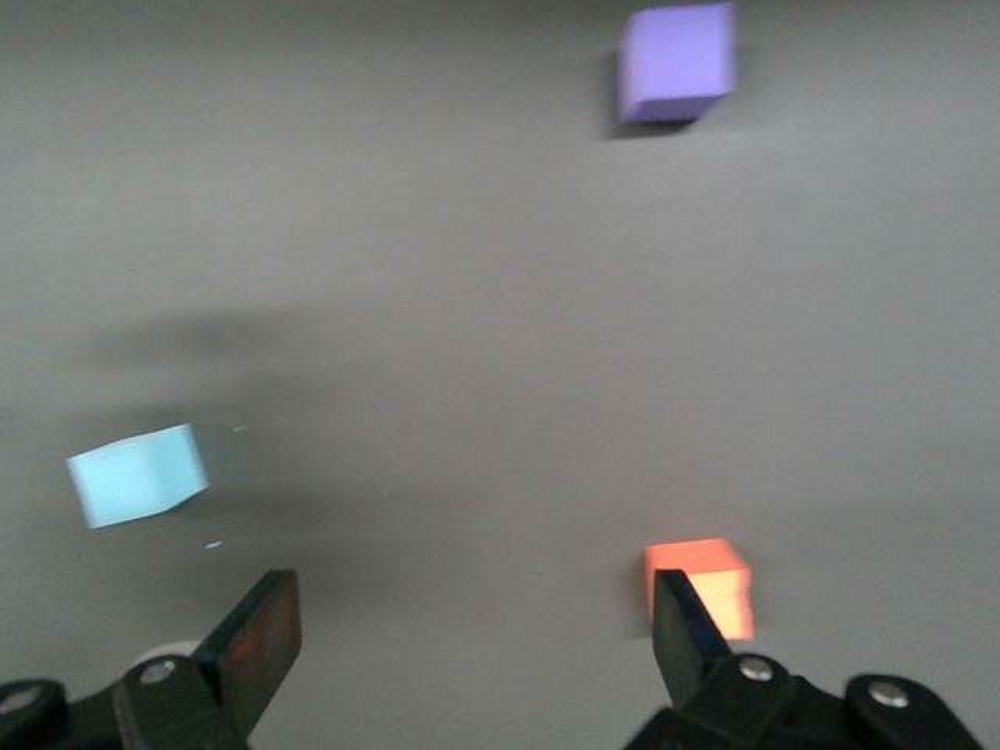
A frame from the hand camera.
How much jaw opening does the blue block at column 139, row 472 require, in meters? My estimate is 0.063 meters.
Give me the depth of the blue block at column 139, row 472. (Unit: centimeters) 47.0 centimeters, roughly.
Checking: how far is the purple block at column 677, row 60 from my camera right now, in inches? I'd say 16.8 inches.
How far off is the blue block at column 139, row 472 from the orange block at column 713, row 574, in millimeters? roughly 455 millimeters
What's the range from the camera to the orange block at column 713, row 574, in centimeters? Roughly 46.9 centimeters from the viewpoint.
